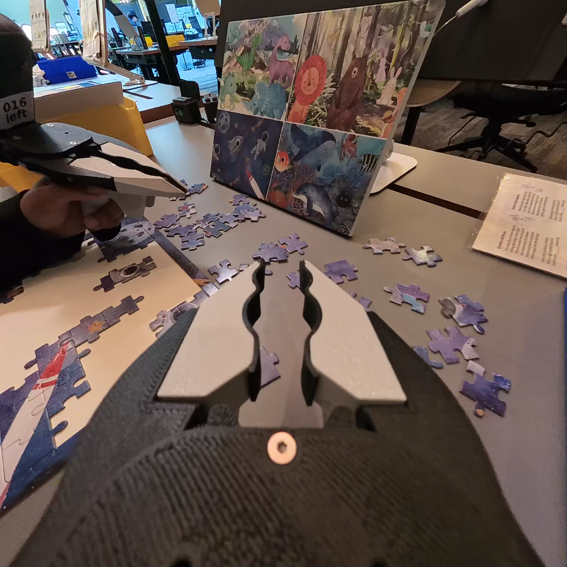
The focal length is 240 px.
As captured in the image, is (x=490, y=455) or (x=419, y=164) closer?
(x=490, y=455)

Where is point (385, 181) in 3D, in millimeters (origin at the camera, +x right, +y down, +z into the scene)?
(167, -167, 389)

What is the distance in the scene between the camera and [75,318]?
0.256 metres

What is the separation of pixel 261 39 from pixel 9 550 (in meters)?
0.546

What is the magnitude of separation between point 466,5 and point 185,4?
7.083m

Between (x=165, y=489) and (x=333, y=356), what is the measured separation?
0.166 ft

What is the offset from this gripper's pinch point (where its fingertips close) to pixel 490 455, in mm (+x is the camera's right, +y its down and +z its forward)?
(133, 125, 1)

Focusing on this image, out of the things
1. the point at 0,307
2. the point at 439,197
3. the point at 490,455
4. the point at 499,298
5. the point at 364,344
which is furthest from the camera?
the point at 439,197

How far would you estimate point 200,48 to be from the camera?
2530 mm

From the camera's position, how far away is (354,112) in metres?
0.271

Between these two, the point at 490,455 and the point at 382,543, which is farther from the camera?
the point at 490,455

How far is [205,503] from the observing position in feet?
0.139

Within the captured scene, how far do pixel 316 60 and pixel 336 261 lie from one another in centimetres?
24.3

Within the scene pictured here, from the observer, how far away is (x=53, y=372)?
21.6 cm

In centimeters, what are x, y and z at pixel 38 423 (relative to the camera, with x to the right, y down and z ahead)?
(-19.5, 11.1, 18.9)

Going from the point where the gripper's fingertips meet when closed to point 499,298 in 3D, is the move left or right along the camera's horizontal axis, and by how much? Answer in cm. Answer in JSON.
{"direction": "right", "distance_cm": 20.9}

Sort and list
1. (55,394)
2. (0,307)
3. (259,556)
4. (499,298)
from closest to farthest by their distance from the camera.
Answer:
(259,556)
(55,394)
(499,298)
(0,307)

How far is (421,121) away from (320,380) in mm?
3341

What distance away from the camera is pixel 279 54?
1.031 feet

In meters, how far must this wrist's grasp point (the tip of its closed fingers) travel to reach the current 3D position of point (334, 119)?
0.235

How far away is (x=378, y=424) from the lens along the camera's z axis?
58mm

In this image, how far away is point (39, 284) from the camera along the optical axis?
295mm

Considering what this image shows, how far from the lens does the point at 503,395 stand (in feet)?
0.577

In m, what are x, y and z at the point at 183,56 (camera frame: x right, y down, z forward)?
(-1.912, -4.359, 4.563)

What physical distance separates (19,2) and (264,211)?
6355 millimetres

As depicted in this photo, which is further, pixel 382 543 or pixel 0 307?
pixel 0 307

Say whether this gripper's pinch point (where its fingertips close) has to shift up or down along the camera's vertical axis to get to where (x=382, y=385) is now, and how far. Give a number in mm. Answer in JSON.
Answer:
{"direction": "down", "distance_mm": 43}
